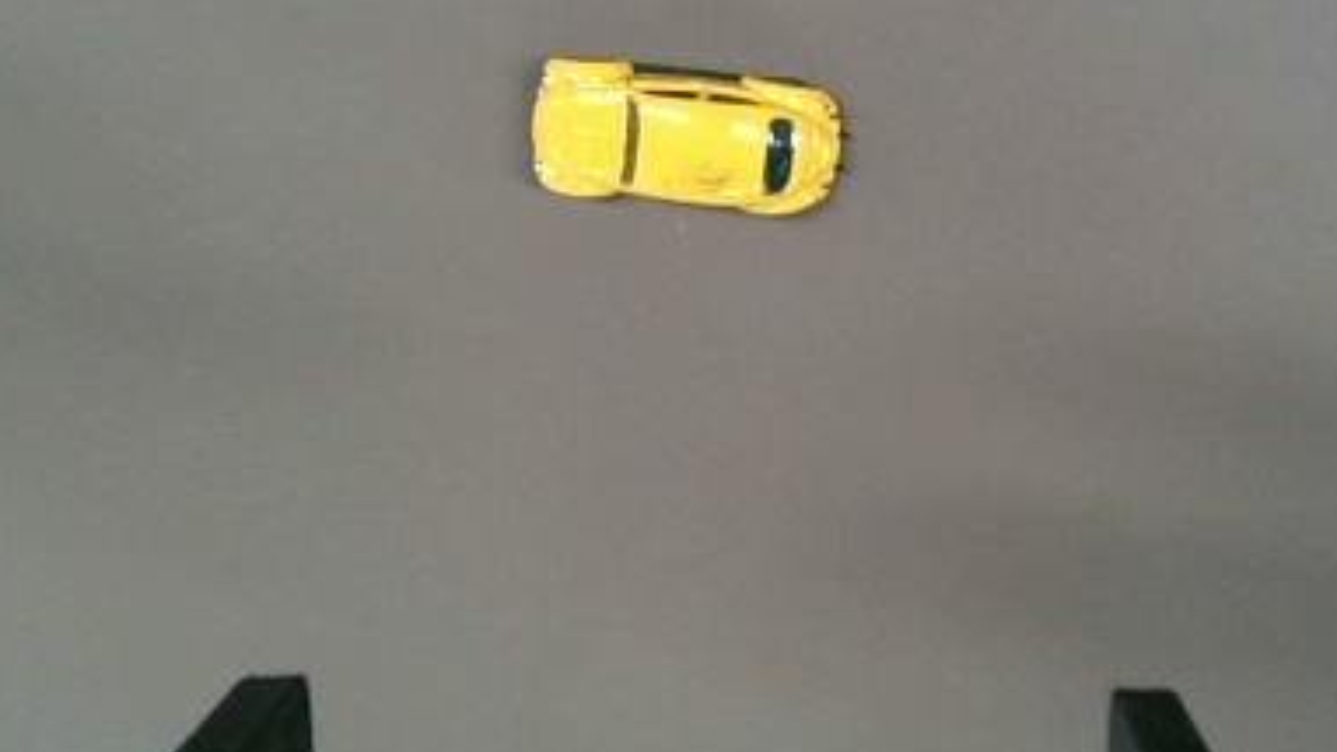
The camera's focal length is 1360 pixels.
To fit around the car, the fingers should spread 0.043 metres.
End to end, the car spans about 0.108 metres.
